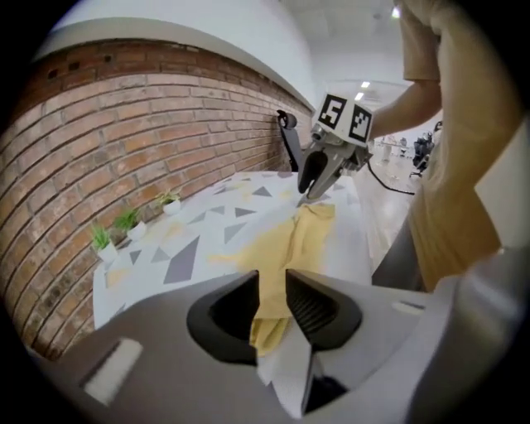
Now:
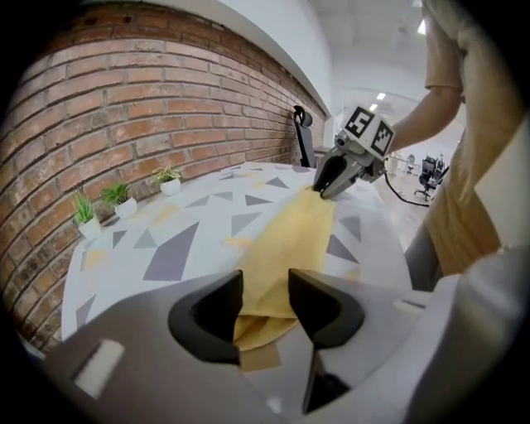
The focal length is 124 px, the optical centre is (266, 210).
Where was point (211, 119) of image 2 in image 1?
[199, 140]
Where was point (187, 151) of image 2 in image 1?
[182, 173]
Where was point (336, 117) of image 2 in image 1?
hidden
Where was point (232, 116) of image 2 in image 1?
[218, 133]
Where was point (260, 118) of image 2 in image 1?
[245, 129]
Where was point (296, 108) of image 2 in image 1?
[279, 112]
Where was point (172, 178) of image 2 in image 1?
[173, 200]
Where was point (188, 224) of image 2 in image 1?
[191, 238]
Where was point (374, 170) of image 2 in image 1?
moved
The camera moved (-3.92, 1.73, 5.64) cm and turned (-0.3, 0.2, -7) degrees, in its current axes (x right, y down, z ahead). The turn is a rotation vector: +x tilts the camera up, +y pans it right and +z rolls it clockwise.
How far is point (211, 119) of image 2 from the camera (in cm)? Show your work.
In image 1: (199, 140)
Lens distortion: too large to triangulate
Depth ~ 40.8 cm
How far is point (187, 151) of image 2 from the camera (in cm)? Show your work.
In image 1: (182, 173)
Lens distortion: too large to triangulate
Depth ~ 37.8 cm
